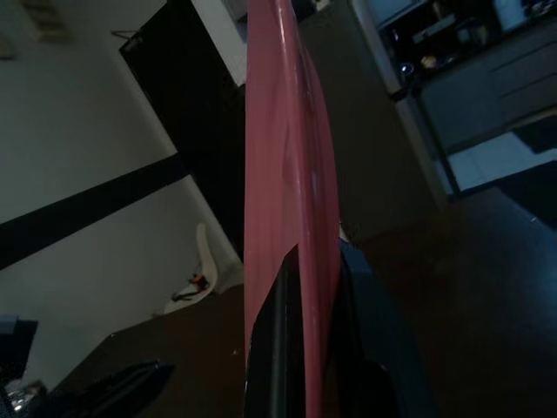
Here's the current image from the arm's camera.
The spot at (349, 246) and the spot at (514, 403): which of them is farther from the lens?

the spot at (514, 403)

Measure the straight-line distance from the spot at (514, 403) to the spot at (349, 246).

around 29.7 cm

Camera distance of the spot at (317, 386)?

around 6.4 cm

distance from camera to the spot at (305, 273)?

around 6.9 cm

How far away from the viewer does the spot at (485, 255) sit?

around 48.7 cm

